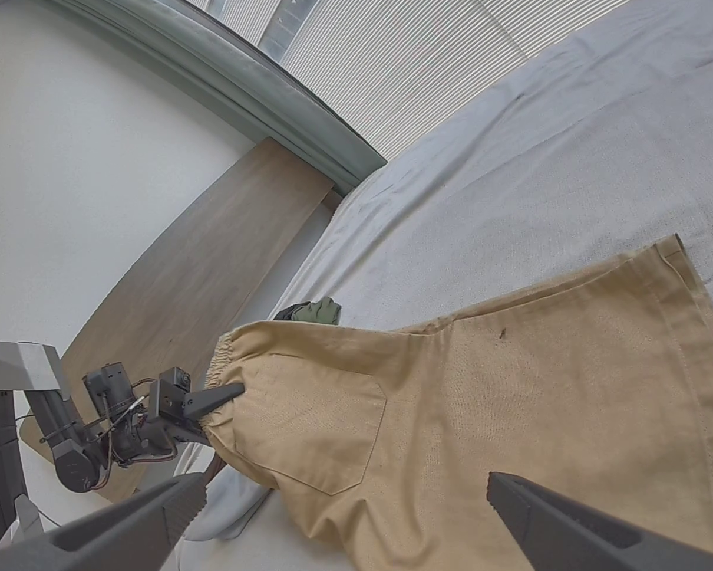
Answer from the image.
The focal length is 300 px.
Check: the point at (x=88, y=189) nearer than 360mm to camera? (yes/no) No
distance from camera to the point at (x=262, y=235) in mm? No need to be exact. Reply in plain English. About 1158mm from the camera.
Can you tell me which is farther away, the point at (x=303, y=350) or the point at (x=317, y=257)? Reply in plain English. It's the point at (x=317, y=257).
